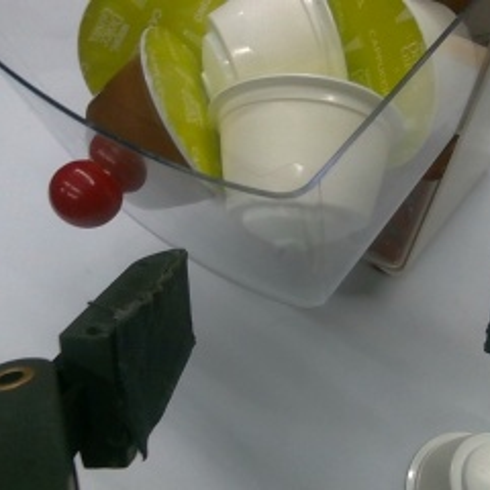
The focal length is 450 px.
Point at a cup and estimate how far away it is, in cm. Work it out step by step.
Position in the image: (288, 117)
Edge pixels: (299, 77), (328, 242)
Size in the image = sqrt((328 - 299)^2 + (242 - 77)^2) = 168 px
Actual size: about 4.1 cm
Depth = focal length * actual size / size in the image = 450 * 4.1 / 168 = 11.0 cm
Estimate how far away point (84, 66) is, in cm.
13.2
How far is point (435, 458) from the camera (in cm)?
16.8
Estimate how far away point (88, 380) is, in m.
0.06
